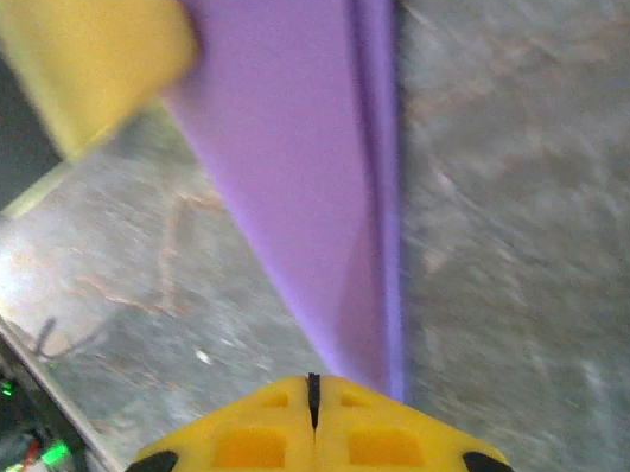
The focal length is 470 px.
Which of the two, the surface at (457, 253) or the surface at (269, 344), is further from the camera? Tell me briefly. Looks like the surface at (269, 344).
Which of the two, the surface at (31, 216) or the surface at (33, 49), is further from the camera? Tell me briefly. Looks like the surface at (31, 216).
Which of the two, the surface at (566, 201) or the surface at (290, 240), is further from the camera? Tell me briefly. Looks like the surface at (290, 240).
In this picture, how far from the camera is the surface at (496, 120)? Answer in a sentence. I'd say 6.8 cm.
